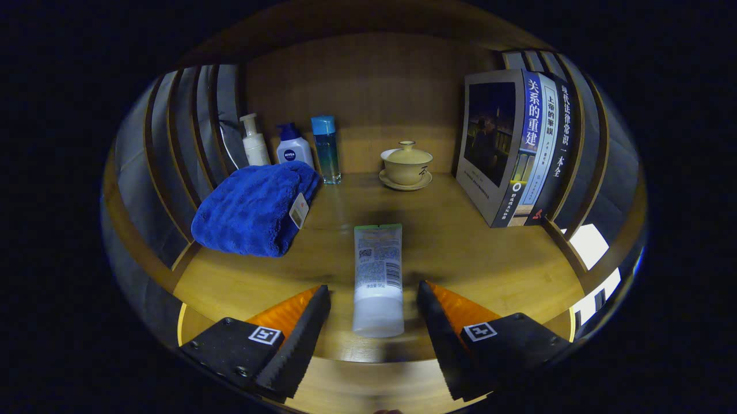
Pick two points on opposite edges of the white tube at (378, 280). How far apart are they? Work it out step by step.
Actual span ≈ 3.9 cm
Edges: (354, 280), (402, 280)
Span in the image = 402 − 354 = 48 px
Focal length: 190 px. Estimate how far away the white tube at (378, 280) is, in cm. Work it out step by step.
Distance from the camera = focal length × actual span / span in the image = 190 × 3.9 / 48 = 15.4 cm
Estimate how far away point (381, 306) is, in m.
0.12
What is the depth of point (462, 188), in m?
0.31
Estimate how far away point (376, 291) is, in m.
0.13
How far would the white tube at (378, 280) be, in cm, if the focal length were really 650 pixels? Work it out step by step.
Distance from the camera = focal length × actual span / span in the image = 650 × 3.9 / 48 = 52.8 cm
